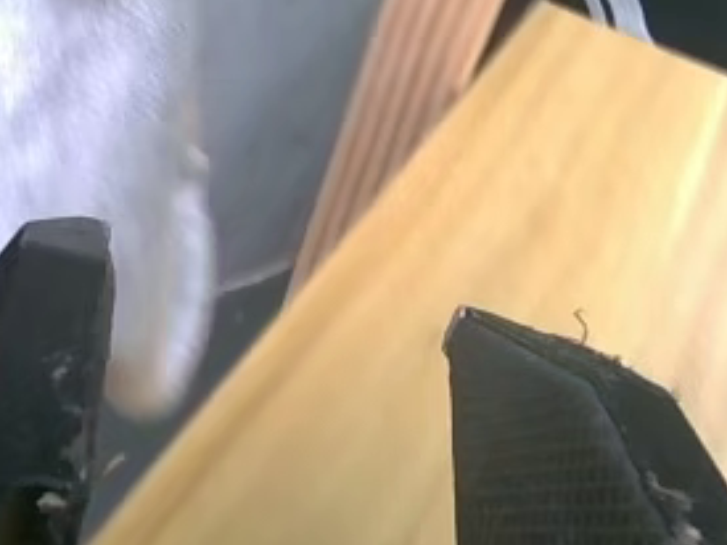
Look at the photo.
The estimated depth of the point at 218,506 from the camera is 10.5 in.
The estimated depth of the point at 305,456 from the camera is 11.1 in.
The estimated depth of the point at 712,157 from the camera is 15.3 in.
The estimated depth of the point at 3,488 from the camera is 2.4 in.
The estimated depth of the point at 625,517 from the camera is 2.9 in.
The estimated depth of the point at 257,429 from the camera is 11.3 in.
